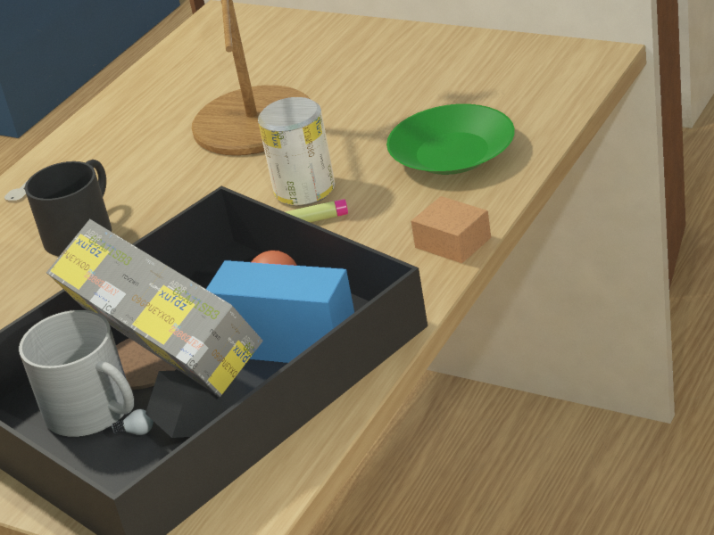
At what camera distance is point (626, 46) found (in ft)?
6.57

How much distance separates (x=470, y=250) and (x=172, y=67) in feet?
2.21

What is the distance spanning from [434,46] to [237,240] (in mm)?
489

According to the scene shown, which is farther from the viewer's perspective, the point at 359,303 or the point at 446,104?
the point at 446,104

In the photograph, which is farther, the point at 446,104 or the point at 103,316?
the point at 446,104

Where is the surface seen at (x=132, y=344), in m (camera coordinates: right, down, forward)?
(-0.238, 0.082, 1.623)

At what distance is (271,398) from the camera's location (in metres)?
1.44

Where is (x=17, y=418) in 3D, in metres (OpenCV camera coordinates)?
(-0.345, 0.154, 1.557)

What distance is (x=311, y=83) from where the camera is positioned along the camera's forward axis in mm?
2053

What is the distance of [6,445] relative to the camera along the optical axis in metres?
1.45

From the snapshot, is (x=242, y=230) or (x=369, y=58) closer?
(x=242, y=230)

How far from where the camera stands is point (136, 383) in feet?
5.14

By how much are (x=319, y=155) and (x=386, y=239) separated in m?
0.14

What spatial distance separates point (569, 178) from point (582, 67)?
24.9 cm

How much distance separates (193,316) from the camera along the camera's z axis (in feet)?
4.69

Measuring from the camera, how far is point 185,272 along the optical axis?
172.3 centimetres

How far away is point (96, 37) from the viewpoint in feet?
11.91
